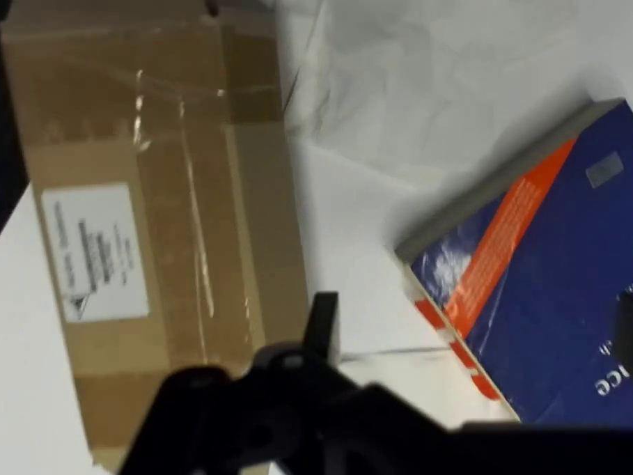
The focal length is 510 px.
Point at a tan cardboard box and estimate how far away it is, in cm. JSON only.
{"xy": [144, 79], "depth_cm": 27.9}
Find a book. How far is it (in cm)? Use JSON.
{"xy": [572, 230], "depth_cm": 34.3}
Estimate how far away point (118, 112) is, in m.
0.28
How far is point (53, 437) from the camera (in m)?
0.37
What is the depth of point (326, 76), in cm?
34.2
